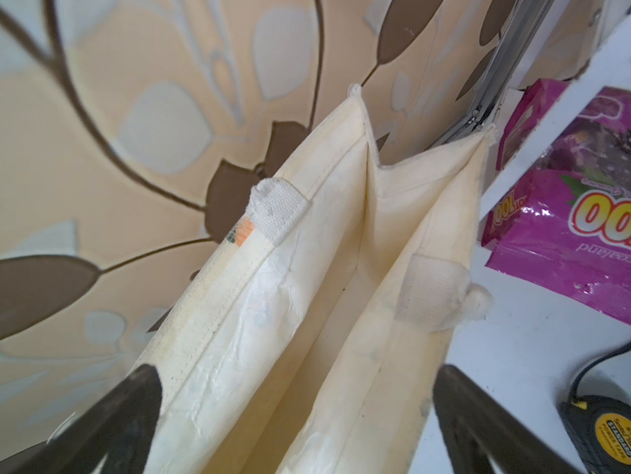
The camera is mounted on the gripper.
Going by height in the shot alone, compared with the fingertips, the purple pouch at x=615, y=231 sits higher.
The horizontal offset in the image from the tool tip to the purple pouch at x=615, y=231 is 22 cm to the right.
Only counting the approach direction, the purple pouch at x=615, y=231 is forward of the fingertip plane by 11 cm.
